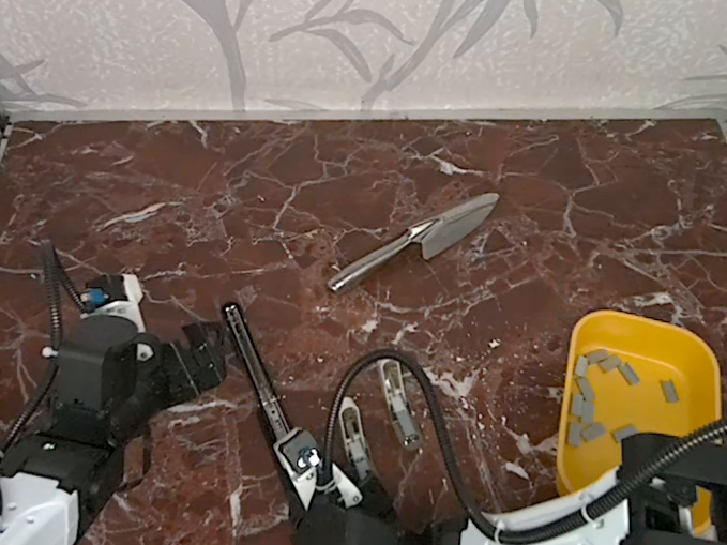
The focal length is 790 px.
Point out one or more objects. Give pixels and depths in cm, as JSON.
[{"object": "silver metal trowel", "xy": [436, 233], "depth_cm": 108.1}]
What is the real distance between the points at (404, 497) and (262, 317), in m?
0.284
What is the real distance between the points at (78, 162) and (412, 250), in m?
0.519
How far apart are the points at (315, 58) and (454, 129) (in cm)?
24.3
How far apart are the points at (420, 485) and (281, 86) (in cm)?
63.9
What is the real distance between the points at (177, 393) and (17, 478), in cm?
20.3
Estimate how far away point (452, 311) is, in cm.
102.1
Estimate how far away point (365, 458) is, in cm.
87.8
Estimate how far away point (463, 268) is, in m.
1.062
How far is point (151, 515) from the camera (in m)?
0.856
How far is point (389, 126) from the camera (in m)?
1.230
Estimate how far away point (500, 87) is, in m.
1.247
